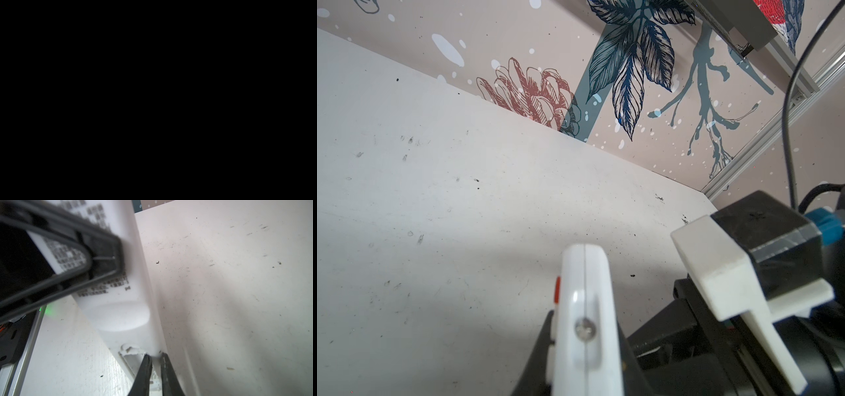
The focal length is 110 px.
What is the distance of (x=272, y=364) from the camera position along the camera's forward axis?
0.13 meters

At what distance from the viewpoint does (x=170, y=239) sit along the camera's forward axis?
0.27 meters

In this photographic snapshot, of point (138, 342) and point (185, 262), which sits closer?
point (138, 342)

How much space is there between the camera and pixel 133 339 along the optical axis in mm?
79

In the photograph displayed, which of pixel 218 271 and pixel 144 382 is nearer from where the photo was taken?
pixel 144 382

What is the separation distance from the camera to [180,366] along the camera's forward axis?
141 millimetres

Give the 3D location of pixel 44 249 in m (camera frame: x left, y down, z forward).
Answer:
(0.052, -0.020, 0.051)

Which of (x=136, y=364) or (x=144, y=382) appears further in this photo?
(x=136, y=364)

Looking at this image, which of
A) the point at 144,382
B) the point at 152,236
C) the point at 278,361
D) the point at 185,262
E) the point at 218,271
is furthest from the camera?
the point at 152,236

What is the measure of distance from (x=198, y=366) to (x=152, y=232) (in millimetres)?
292

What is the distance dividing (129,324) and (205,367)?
12.1 centimetres

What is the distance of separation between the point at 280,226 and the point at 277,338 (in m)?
0.23

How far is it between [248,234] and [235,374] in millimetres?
255

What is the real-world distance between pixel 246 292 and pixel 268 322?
0.157 ft

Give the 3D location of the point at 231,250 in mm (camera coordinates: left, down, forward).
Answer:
(-152, -85, 219)

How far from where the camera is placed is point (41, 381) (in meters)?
0.16

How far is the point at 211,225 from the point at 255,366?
27.5cm

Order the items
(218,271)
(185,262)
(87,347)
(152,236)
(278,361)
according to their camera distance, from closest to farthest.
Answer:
(278,361) < (87,347) < (218,271) < (185,262) < (152,236)

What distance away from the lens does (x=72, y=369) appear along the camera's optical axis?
0.16 metres

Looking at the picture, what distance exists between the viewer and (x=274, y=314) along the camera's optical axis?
0.15 m

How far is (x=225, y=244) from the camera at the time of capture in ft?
0.76

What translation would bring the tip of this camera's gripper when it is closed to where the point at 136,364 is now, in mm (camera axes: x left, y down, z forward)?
(17, 8, 7)

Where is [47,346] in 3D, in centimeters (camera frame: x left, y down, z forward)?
(18.0, 7.8, 18.2)

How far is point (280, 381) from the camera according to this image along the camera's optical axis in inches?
4.73

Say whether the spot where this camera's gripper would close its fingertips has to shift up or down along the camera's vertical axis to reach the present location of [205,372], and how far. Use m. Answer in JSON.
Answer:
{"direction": "down", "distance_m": 0.036}

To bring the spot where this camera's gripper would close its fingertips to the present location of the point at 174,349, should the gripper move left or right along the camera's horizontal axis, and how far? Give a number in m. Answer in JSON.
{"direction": "right", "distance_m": 0.026}

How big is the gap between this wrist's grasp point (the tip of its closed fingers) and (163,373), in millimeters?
22
